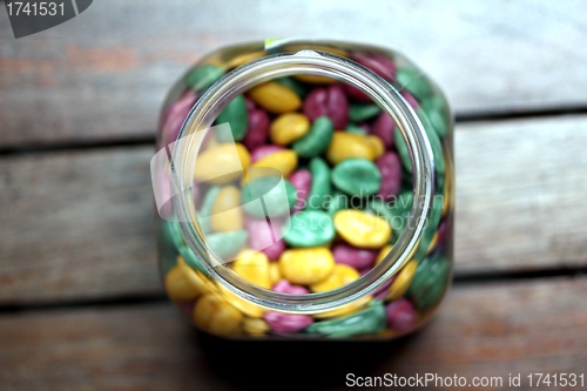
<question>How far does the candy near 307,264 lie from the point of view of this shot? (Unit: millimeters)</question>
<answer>334 mm</answer>
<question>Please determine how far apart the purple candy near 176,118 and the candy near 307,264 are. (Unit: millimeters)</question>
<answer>73 mm</answer>
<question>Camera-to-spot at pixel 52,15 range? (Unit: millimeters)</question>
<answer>402 mm</answer>
